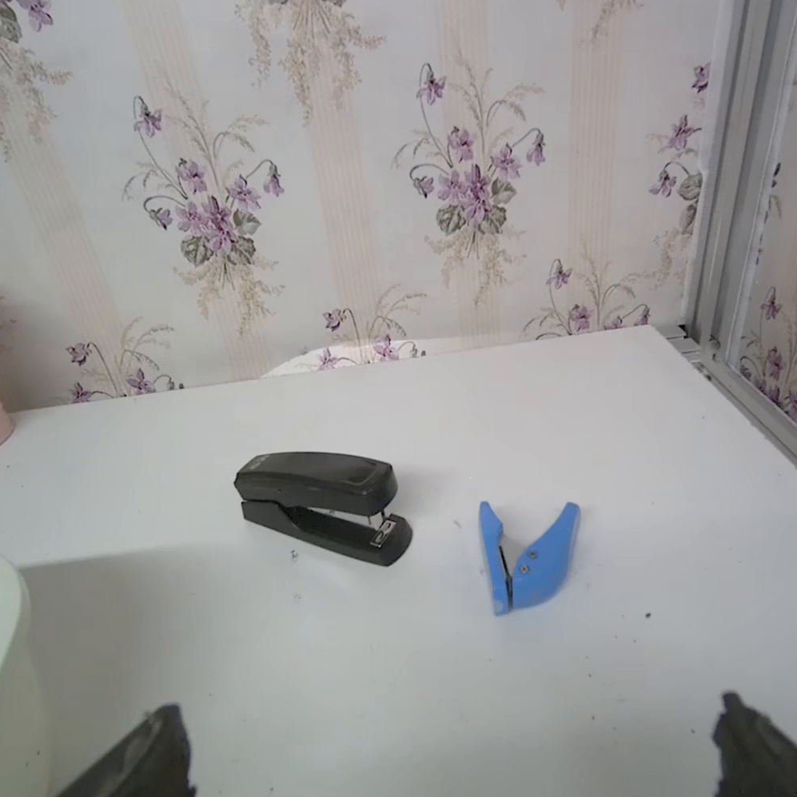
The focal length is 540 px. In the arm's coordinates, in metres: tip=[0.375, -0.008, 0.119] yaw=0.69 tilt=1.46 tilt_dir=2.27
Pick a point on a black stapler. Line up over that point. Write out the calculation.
Black stapler: at (322, 505)
Going straight down, the gripper lands: below the image
Offset right in the image ≈ -0.073 m
Offset up in the image ≈ 0.165 m
Image right, in the arm's axes = (cos(yaw), sin(yaw)) = (cos(0.69), sin(0.69)) = (0.771, 0.637)
Image up, in the arm's axes = (-sin(yaw), cos(yaw)) = (-0.637, 0.771)
Move = offset right × image right + offset up × image up = -0.073 × (0.771, 0.637) + 0.165 × (-0.637, 0.771) = (-0.161, 0.081) m
Target = tip + move = (0.375, -0.008) + (-0.161, 0.081) = (0.214, 0.073) m
Length of the move = √((-0.161)² + 0.081²) = 0.180 m
Already lined up (within 0.02 m)? 0.180 ≥ 0.02, so no
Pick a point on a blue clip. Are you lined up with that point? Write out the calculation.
Blue clip: at (534, 559)
Going straight down, the gripper lands: below the image
Offset right in the image ≈ 0.033 m
Offset up in the image ≈ 0.130 m
Image right, in the arm's axes = (cos(yaw), sin(yaw)) = (cos(0.69), sin(0.69)) = (0.771, 0.637)
Image up, in the arm's axes = (-sin(yaw), cos(yaw)) = (-0.637, 0.771)
Move = offset right × image right + offset up × image up = 0.033 × (0.771, 0.637) + 0.130 × (-0.637, 0.771) = (-0.057, 0.121) m
Target = tip + move = (0.375, -0.008) + (-0.057, 0.121) = (0.318, 0.113) m
Length of the move = √((-0.057)² + 0.121²) = 0.134 m
Lined up (within 0.02 m)? 0.134 ≥ 0.02, so no
